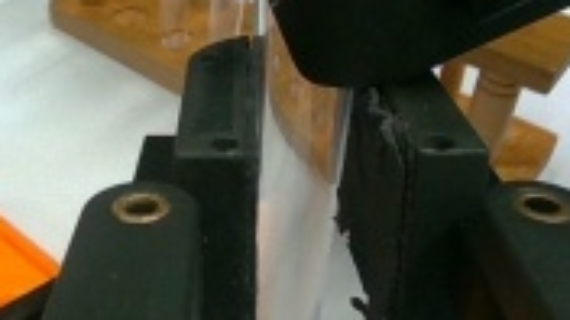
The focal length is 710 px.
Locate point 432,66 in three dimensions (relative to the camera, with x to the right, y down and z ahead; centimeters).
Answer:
(1.7, -1.1, 8.3)

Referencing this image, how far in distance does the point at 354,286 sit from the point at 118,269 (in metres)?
0.198

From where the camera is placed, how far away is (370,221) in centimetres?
8.8

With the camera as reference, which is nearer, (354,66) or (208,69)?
(354,66)

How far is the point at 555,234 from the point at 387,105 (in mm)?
23

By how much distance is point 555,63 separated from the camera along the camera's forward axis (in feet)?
0.695

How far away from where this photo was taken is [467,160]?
0.075m

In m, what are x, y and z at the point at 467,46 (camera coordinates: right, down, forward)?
(0.022, -0.014, 0.084)

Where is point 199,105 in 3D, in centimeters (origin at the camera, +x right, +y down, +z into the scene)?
(-1.1, -0.7, 8.5)

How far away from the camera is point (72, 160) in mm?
289

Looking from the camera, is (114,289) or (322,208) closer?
(114,289)

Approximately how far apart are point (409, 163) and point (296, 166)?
0.014 m

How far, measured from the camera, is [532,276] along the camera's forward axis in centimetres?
6.5

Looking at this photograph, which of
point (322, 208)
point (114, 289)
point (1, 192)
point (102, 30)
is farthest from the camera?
point (102, 30)

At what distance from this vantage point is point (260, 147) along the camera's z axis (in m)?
0.082

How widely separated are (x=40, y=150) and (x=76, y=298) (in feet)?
0.814

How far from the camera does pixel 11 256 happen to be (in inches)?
7.64

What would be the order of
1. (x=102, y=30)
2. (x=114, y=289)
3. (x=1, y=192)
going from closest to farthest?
(x=114, y=289)
(x=1, y=192)
(x=102, y=30)

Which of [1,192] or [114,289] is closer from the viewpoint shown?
[114,289]

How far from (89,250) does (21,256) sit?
142mm

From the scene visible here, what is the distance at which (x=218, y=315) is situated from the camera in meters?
0.085

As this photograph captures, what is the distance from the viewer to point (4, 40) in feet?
1.134

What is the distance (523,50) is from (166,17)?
0.172m
